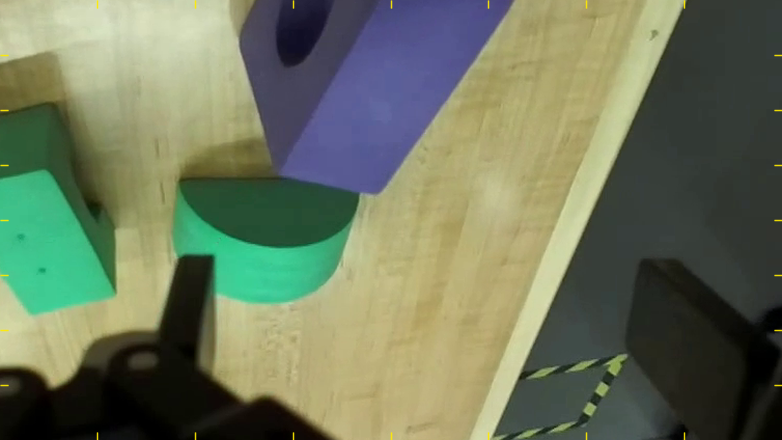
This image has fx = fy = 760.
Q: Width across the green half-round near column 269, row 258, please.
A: 7.4 cm
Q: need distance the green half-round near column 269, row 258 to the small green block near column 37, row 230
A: 8.9 cm
